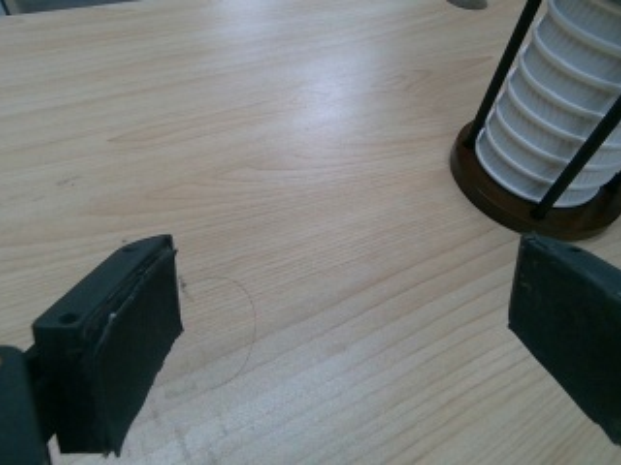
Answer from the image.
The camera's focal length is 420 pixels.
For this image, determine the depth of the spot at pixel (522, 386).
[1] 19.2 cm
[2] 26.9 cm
[1] 19.2 cm
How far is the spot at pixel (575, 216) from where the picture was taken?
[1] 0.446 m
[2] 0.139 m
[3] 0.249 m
[3] 0.249 m
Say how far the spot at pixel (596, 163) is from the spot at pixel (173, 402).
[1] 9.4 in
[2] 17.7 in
[1] 9.4 in
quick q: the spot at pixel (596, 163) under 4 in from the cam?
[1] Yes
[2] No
[2] No
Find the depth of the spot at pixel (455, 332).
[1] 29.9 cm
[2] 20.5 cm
[2] 20.5 cm
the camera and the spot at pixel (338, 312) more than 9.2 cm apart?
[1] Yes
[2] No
[1] Yes
